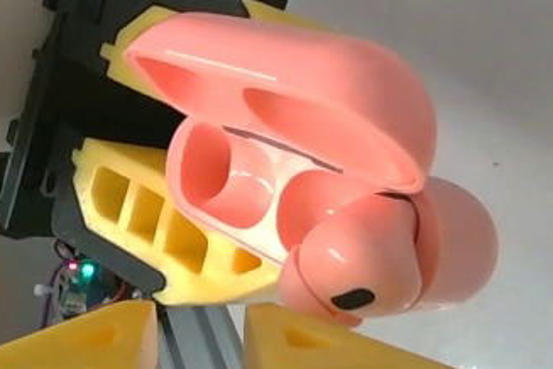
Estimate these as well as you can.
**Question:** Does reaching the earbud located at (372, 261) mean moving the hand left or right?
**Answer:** Right

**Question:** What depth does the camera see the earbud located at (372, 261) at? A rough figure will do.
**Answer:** 89mm

